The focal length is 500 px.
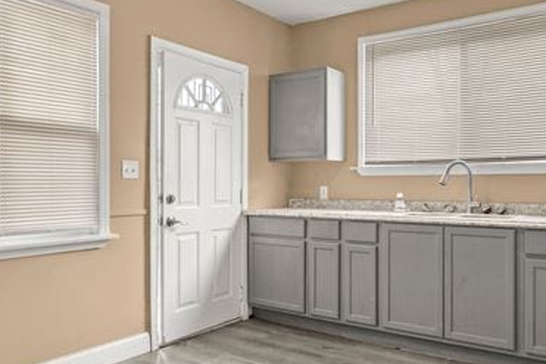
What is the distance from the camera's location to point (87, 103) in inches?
132

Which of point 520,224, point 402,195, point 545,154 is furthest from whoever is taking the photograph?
point 402,195

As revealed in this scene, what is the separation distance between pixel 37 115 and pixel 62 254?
822 mm

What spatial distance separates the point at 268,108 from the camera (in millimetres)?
4675

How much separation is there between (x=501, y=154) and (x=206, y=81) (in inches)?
92.5

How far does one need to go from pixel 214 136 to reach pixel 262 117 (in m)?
0.64

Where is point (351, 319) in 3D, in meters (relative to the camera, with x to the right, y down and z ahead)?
(0.58, 1.01, 3.64)

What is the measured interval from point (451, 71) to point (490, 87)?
1.18ft

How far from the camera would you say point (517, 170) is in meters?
3.43

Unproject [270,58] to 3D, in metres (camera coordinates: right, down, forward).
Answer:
(-0.01, -1.15, 4.72)

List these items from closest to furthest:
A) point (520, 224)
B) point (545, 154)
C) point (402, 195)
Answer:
1. point (520, 224)
2. point (545, 154)
3. point (402, 195)

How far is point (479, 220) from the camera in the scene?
3004 mm

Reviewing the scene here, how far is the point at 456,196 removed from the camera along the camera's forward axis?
12.4ft

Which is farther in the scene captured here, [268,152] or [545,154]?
[268,152]

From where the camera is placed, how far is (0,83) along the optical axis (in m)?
2.96

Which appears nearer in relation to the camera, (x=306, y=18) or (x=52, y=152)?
(x=52, y=152)

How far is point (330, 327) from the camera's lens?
12.7 feet

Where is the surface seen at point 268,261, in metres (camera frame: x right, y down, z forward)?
(-0.02, 0.66, 4.19)

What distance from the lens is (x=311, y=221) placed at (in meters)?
3.90

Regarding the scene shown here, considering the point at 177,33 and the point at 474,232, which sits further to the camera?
the point at 177,33

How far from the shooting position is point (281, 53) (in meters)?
4.86

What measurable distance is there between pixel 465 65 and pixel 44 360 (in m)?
3.46

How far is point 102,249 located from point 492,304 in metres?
2.50
